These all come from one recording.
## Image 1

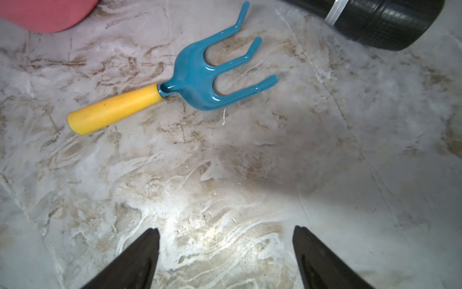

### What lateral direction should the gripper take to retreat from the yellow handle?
right

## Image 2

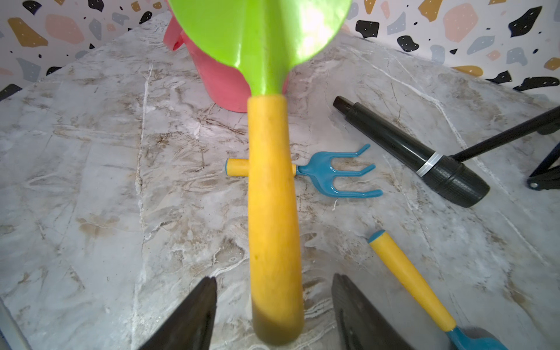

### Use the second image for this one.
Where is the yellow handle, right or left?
right

